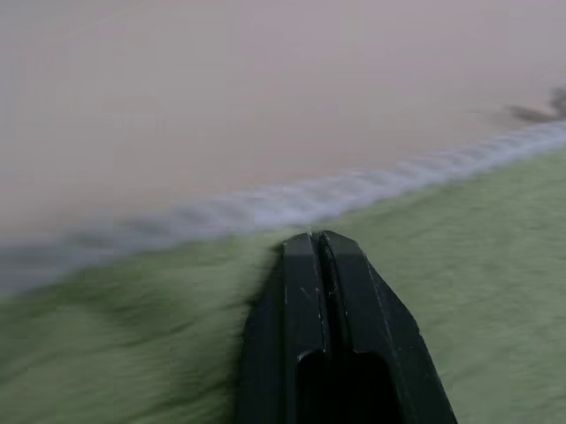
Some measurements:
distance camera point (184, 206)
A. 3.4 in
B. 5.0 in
A.
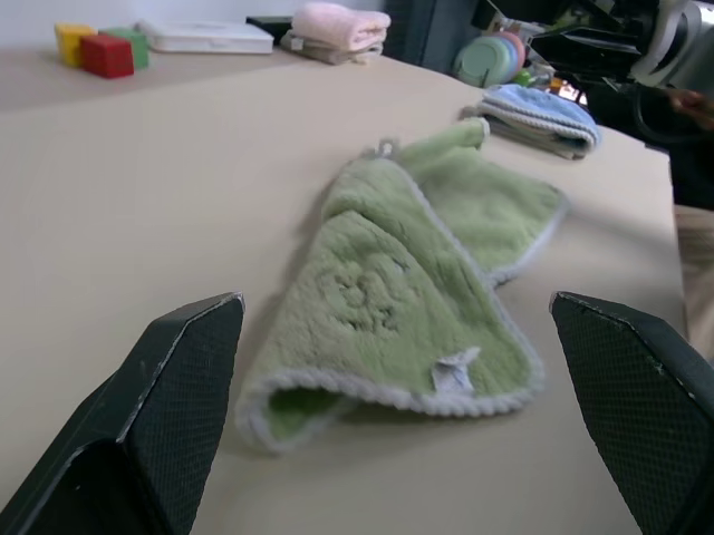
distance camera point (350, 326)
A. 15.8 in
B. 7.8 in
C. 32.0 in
B.
